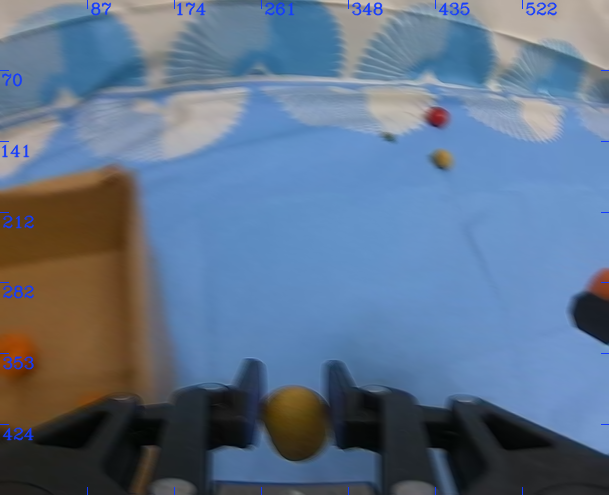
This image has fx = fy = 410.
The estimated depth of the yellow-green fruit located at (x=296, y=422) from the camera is 4.7 inches.
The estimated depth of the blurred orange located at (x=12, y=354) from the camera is 10.8 inches.
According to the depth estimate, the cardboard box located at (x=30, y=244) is 13.2 inches from the camera.
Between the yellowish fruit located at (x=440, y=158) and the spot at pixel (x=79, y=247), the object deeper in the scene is the yellowish fruit located at (x=440, y=158).
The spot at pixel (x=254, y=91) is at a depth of 22.8 inches.
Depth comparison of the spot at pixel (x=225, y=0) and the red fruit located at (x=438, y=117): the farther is the red fruit located at (x=438, y=117).
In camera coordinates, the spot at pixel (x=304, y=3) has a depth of 20.6 inches.
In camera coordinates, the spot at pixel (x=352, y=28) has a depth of 22.3 inches.
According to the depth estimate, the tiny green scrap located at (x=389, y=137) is 21.9 inches from the camera.
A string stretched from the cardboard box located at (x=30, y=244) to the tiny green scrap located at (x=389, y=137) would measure 18.4 inches.
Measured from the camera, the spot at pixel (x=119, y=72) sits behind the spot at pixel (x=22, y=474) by 18.1 inches.
